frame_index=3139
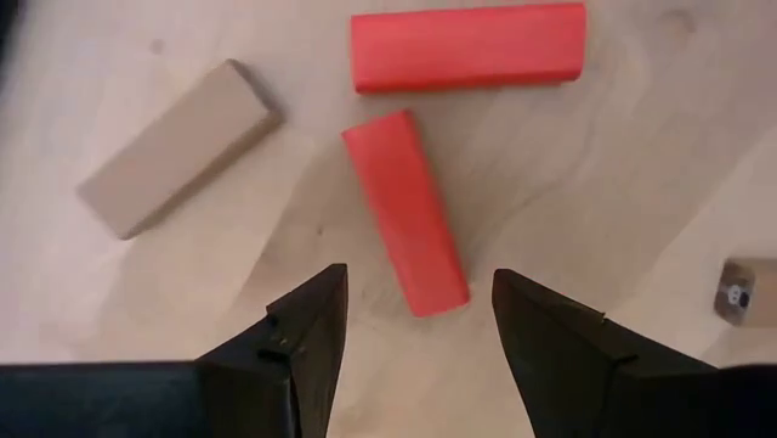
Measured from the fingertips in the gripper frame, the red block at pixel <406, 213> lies 0.5cm left, 1.0cm up and 3.7cm forward.
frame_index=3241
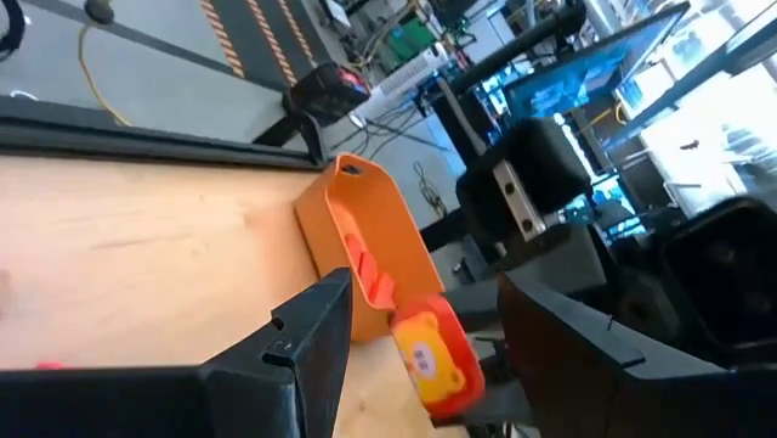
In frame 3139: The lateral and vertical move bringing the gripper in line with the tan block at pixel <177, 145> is 8.5cm left and 3.4cm up.
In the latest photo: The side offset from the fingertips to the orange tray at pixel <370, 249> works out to 4.1cm left.
